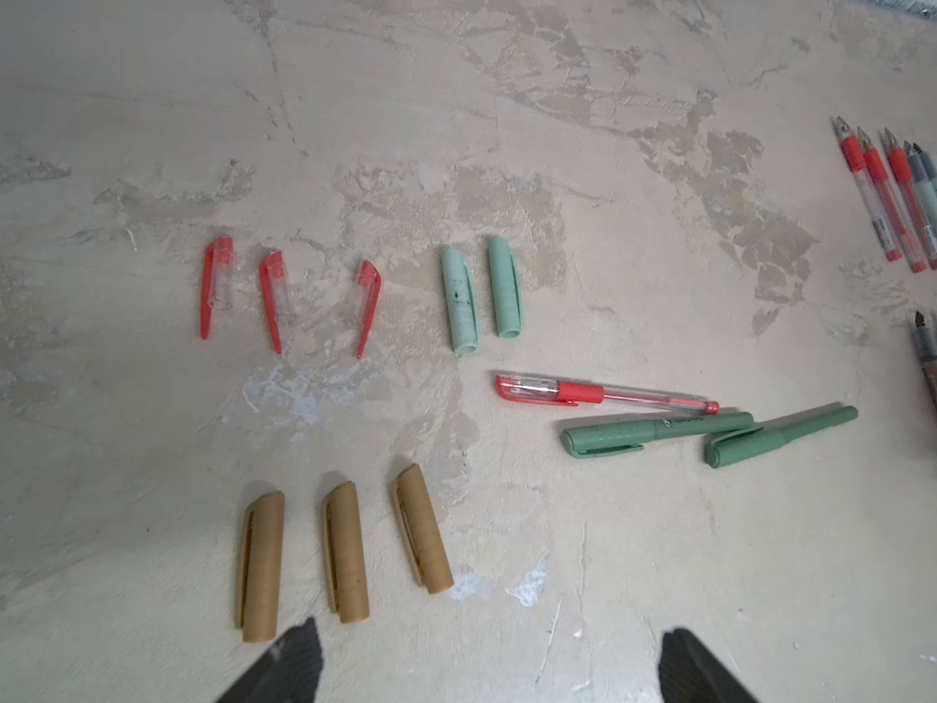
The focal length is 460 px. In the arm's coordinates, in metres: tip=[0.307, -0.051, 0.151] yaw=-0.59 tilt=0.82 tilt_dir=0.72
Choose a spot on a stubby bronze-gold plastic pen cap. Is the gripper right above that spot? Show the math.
Stubby bronze-gold plastic pen cap: at (417, 522)
Where the gripper would land: (408, 601)
Error right in the picture: about 0.002 m
Error up in the picture: about 0.034 m
Picture right, in the arm's axes = (cos(yaw), sin(yaw)) = (cos(-0.59), sin(-0.59)) = (0.831, -0.556)
Picture up, in the arm's axes = (-sin(yaw), cos(yaw)) = (0.556, 0.831)
Move = error right * picture right + error up * picture up = 0.002 * (0.831, -0.556) + 0.034 * (0.556, 0.831) = (0.021, 0.027) m
Goal = tip + move = (0.307, -0.051) + (0.021, 0.027) = (0.328, -0.024) m
Distance to move = sqrt(0.021^2 + 0.027^2) = 0.034 m
Lined up (within 0.02 m)? 0.034 >= 0.02, so no
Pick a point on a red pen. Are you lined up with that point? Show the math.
Red pen: at (522, 389)
Where the gripper would land: (408, 601)
Error right in the picture: about 0.057 m
Error up in the picture: about 0.102 m
Picture right, in the arm's axes = (cos(yaw), sin(yaw)) = (cos(-0.59), sin(-0.59)) = (0.831, -0.556)
Picture up, in the arm's axes = (-sin(yaw), cos(yaw)) = (0.556, 0.831)
Move = error right * picture right + error up * picture up = 0.057 * (0.831, -0.556) + 0.102 * (0.556, 0.831) = (0.104, 0.053) m
Goal = tip + move = (0.307, -0.051) + (0.104, 0.053) = (0.411, 0.002) m
Distance to move = sqrt(0.104^2 + 0.053^2) = 0.117 m
Lined up (within 0.02 m)? 0.117 >= 0.02, so no
